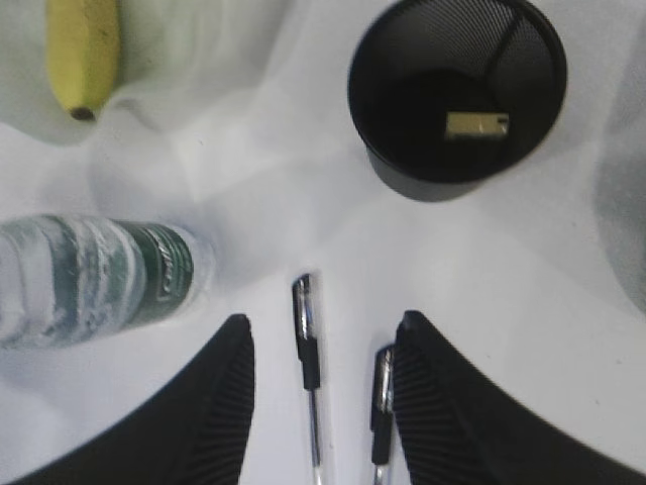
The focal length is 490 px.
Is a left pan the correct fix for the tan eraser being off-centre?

no

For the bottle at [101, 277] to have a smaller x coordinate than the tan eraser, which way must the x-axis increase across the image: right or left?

right

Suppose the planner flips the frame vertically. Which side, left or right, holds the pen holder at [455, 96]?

right

